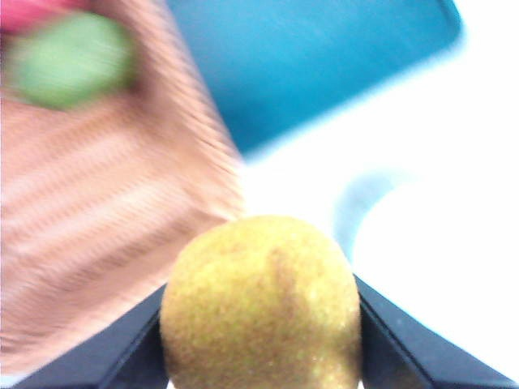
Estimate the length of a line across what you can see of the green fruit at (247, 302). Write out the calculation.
Physical size: about 4.8 cm
Edge pixels: (162, 302), (358, 302)
Apparent size = 358 - 162 = 196 px
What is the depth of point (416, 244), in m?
0.336
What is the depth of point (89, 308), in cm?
24.3
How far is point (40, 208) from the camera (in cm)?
27.8
